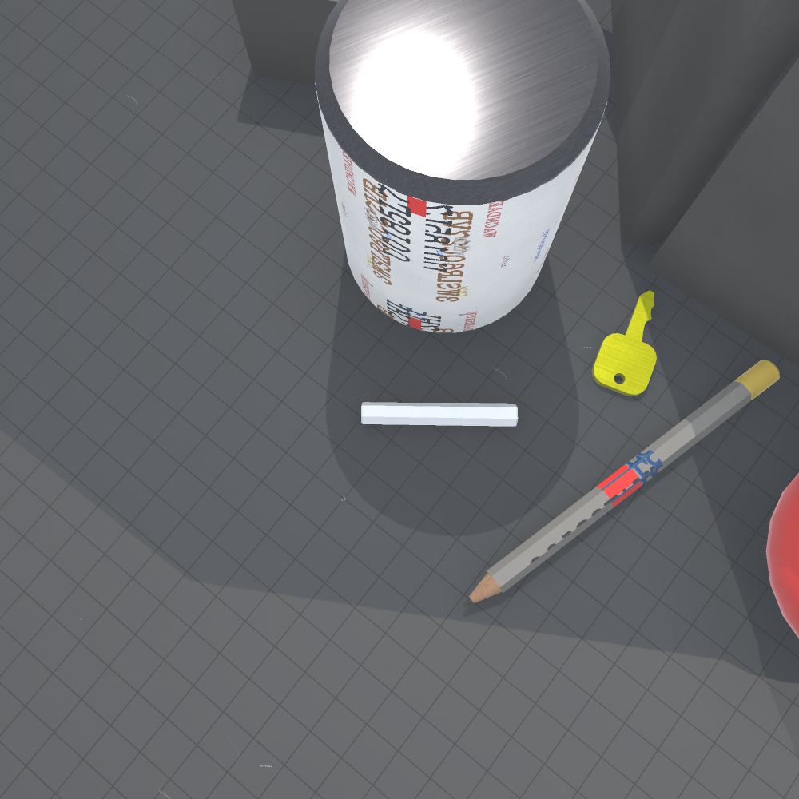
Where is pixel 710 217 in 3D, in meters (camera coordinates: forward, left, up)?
(0.256, -0.097, 0.056)

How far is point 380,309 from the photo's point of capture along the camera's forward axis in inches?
11.71

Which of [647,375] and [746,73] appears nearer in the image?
[746,73]

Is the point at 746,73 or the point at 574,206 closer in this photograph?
the point at 746,73

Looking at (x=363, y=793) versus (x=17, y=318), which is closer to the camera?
(x=363, y=793)

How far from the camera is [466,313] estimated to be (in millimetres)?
277

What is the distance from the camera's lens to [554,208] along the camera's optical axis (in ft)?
0.733

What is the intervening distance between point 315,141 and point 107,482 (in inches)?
5.91

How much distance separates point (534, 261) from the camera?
259mm

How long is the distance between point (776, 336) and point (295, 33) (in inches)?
7.95

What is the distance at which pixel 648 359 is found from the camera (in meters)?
0.295

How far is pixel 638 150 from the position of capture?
0.285 meters

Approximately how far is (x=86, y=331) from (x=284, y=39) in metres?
0.129

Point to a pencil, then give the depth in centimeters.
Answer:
(625, 481), 28.0 centimeters

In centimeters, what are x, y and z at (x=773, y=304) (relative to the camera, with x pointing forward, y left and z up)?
(27.3, -12.4, 3.2)

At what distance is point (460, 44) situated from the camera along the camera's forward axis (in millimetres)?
203

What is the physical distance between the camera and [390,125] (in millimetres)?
198

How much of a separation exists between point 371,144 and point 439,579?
0.150 metres
